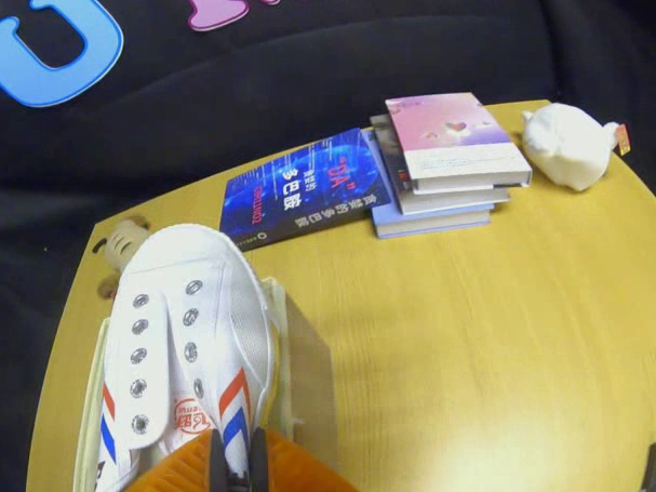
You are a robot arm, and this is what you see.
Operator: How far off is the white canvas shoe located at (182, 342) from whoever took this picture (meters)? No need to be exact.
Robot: That's 0.13m.
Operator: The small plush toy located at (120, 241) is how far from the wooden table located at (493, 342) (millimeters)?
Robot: Estimated: 613mm.
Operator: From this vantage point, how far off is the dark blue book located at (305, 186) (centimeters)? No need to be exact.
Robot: The camera is 53cm from the dark blue book located at (305, 186).
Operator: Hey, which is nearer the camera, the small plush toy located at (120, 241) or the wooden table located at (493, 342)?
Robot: The wooden table is in front.
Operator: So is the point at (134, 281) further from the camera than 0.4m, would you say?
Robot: no
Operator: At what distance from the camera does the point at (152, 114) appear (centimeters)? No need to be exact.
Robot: The depth is 65cm.
